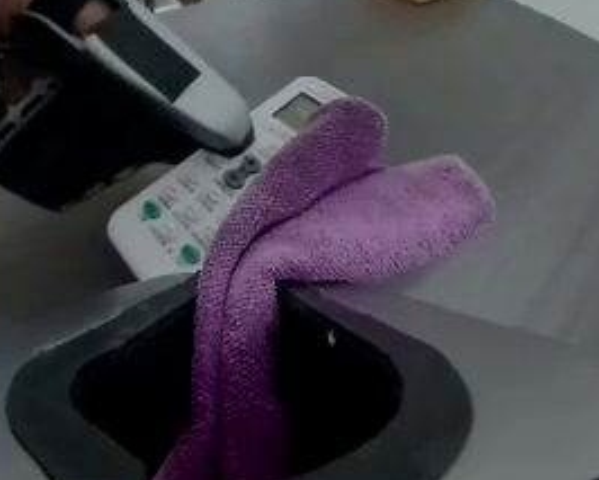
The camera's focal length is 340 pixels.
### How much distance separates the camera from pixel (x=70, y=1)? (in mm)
approx. 88 mm

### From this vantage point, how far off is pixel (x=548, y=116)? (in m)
approx. 0.288 m

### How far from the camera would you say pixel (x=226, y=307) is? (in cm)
approx. 9.9 cm

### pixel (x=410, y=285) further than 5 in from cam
yep

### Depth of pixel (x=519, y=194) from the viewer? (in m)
approx. 0.232 m

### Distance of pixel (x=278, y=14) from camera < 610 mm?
yep

